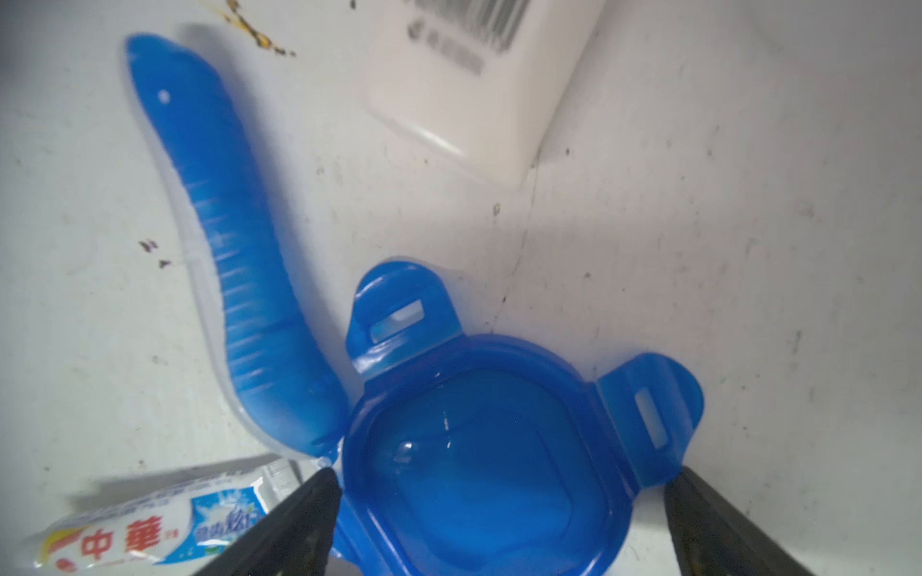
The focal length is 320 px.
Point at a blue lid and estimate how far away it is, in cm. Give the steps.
Location: (501, 493)
Edges: (356, 407), (631, 509)
Apparent span = sqrt((631 - 356)^2 + (509 - 407)^2) = 293 px
Real span ≈ 8.1 cm
Depth = focal length * real span / apparent span = 320 * 8.1 / 293 = 8.8 cm
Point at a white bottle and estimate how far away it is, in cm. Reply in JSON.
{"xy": [472, 66], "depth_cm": 6.1}
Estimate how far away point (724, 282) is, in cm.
8.2
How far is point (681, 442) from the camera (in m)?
0.09
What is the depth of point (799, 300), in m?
0.08
